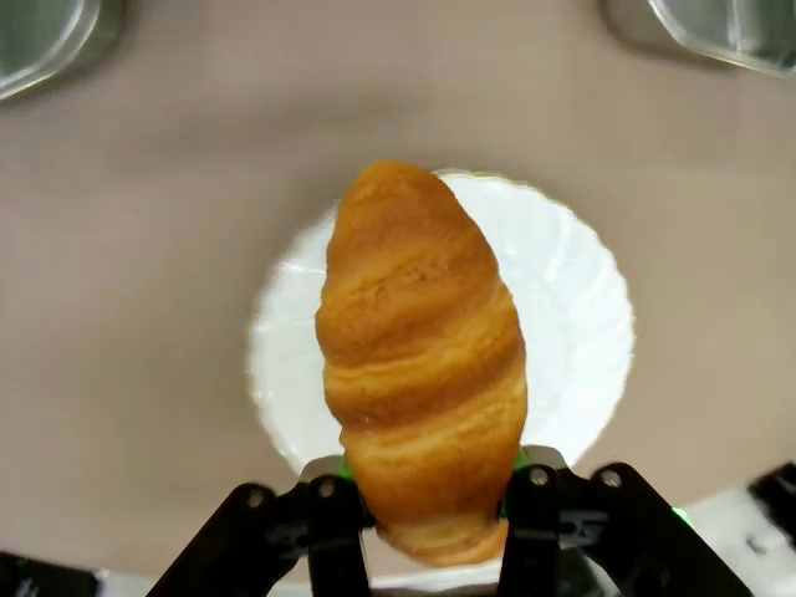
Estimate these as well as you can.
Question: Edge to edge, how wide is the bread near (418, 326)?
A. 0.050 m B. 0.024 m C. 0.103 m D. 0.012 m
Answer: A

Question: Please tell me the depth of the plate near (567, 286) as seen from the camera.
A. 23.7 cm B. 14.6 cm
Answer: A

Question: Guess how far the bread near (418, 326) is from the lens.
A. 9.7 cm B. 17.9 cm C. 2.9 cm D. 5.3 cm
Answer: A

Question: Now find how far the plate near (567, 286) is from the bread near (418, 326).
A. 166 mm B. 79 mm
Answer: A

